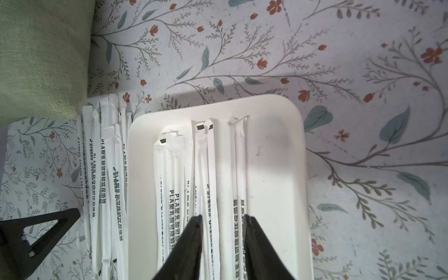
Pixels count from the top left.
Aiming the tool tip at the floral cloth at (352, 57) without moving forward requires 12.2 cm right and 8.5 cm up.
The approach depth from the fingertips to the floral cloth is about 10.2 cm.
